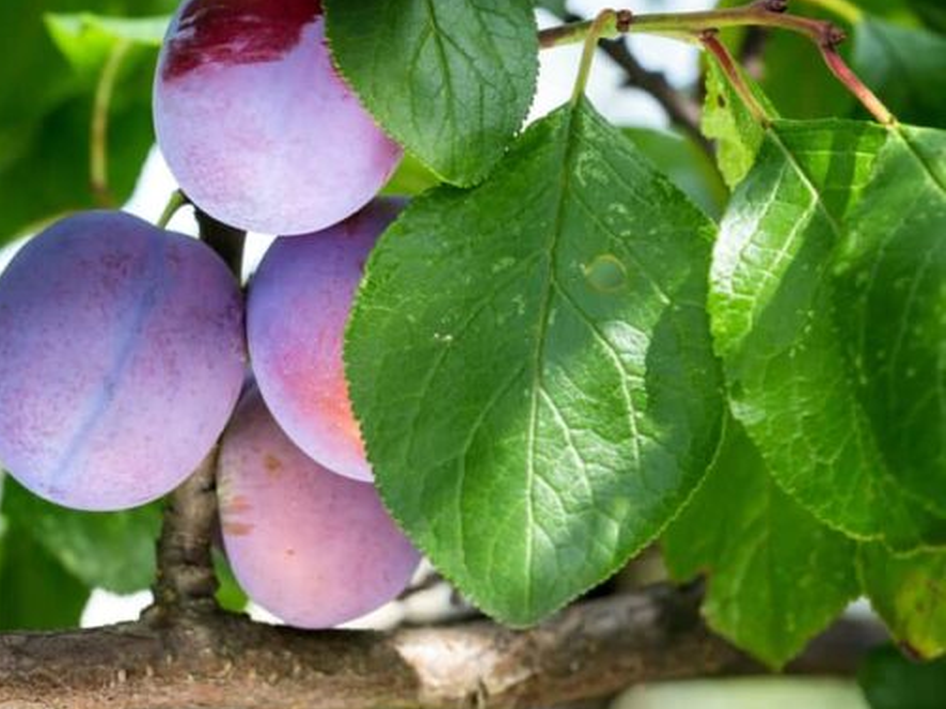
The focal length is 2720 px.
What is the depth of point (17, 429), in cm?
44.8
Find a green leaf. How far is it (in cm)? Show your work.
Position in the image: (538, 367)
Edges: (501, 619), (580, 104)
Size in the image = √((580 - 501)² + (619 - 104)²) = 521 px
Real size ≈ 8.0 cm
Depth = focal length × real size / size in the image = 2720 × 8.0 / 521 = 41.8 cm
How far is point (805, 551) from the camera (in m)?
0.51
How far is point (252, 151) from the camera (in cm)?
42.3
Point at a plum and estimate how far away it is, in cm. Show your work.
Position in the image: (106, 360)
Edges: (53, 499), (158, 232)
Size in the image = √((158 - 53)² + (499 - 232)²) = 287 px
Real size ≈ 4.7 cm
Depth = focal length × real size / size in the image = 2720 × 4.7 / 287 = 44.5 cm
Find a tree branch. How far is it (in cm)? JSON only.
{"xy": [74, 672], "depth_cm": 44.9}
